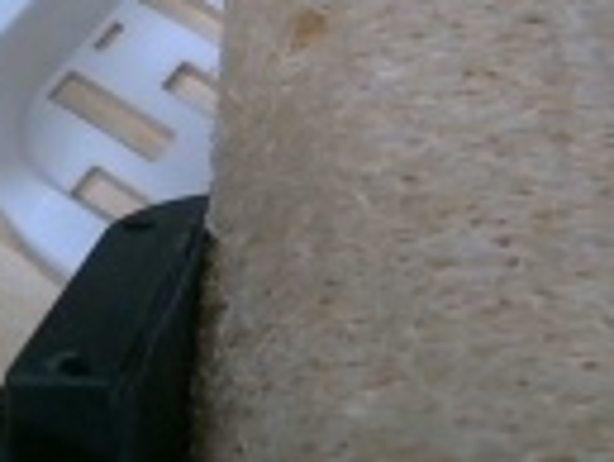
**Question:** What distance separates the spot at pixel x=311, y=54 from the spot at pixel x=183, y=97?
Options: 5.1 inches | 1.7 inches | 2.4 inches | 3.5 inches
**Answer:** 2.4 inches

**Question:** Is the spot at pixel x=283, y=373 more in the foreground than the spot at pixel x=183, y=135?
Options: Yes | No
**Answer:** Yes

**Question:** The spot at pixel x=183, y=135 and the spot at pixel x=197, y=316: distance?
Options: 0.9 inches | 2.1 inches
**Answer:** 2.1 inches

